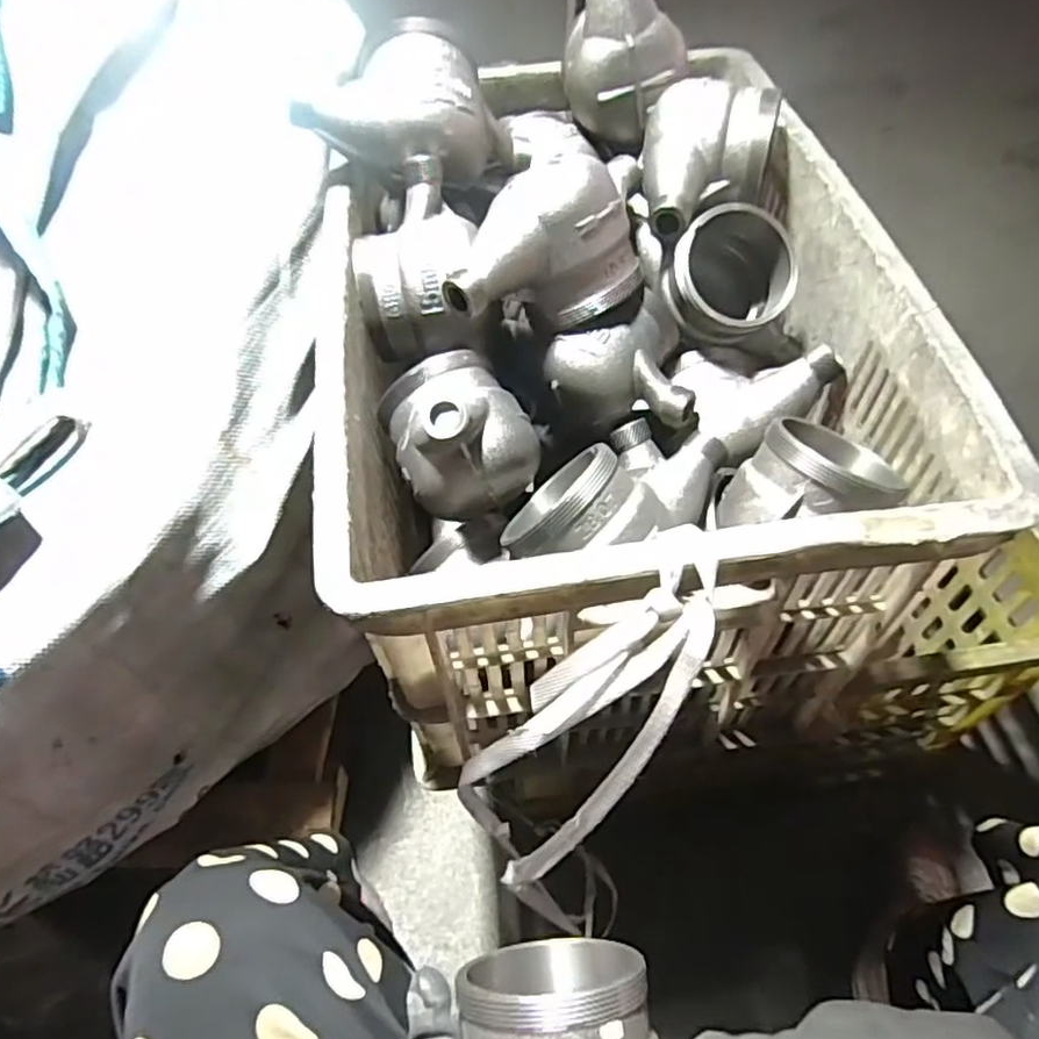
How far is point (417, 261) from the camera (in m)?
0.418
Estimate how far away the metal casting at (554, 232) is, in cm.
42.6
